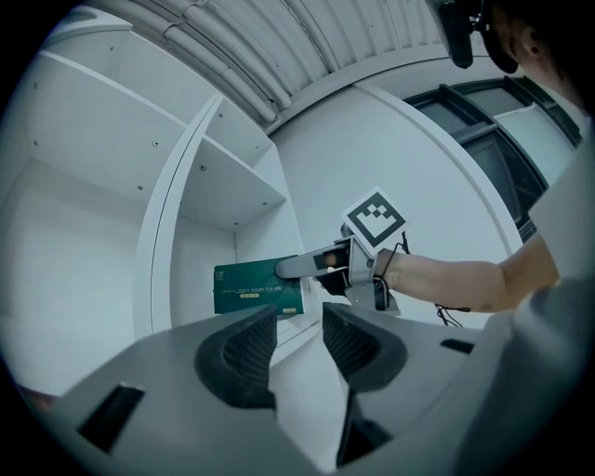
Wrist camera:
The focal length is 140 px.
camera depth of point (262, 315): 7.9 centimetres
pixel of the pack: (256, 289)
